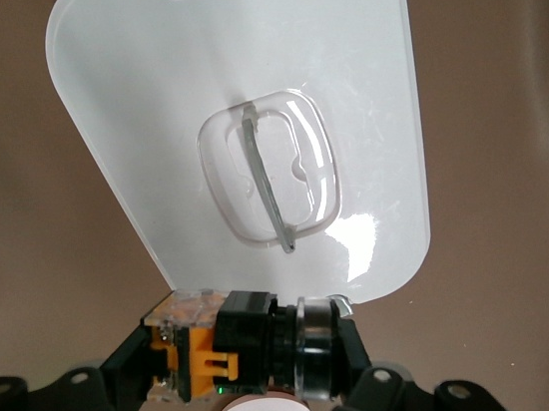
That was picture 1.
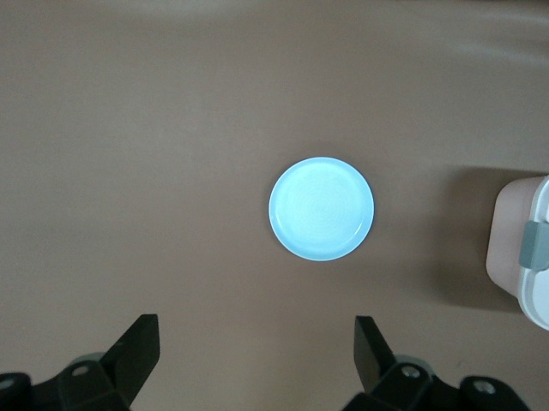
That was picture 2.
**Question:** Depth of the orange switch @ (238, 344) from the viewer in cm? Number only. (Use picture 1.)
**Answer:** 12.8

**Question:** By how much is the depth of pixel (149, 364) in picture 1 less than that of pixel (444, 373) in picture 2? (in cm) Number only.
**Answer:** 49.0

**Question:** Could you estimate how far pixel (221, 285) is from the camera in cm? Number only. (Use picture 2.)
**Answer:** 63.6

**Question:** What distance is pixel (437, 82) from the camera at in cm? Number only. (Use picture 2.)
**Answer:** 58.0

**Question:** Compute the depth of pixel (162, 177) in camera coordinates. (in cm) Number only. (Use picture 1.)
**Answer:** 28.9

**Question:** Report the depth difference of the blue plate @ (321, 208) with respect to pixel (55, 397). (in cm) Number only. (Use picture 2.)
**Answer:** 50.6

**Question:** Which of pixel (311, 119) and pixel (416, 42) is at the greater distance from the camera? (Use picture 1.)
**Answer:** pixel (416, 42)

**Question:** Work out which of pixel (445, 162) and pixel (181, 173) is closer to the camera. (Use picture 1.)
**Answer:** pixel (181, 173)

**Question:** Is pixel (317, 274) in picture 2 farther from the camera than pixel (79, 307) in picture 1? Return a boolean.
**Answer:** True

